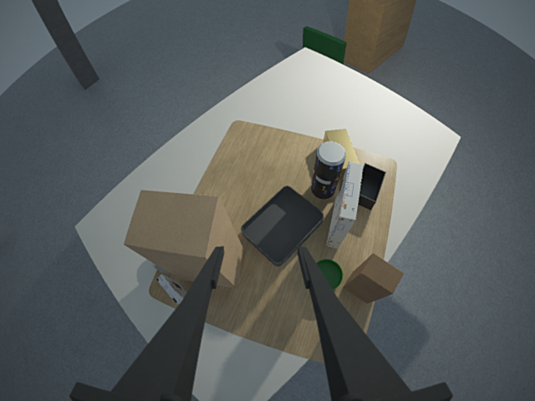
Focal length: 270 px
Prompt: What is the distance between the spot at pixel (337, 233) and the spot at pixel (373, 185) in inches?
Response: 7.6

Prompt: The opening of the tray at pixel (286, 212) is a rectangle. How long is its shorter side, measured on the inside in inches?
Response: 4.1

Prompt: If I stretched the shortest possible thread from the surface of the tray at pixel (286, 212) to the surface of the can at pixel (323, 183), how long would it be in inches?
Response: 1.0

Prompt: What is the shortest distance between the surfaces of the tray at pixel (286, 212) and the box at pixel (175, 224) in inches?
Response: 0.7

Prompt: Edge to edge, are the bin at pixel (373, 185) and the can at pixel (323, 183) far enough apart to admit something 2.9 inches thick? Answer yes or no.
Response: no

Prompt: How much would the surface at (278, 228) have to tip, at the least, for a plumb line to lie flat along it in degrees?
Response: 90

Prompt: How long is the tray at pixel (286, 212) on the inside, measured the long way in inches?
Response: 5.3

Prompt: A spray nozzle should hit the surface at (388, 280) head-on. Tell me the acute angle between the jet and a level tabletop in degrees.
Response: 90

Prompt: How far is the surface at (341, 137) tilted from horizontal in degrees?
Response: 0

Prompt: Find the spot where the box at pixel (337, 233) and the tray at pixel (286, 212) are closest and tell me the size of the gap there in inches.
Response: 0.7

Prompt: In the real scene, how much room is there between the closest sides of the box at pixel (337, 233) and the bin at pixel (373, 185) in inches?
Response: 0.3

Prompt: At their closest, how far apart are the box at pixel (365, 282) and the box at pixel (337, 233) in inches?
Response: 2.1

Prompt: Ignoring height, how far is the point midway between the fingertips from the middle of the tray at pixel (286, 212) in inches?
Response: 6.3

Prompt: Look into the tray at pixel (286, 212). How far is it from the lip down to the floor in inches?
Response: 0.9

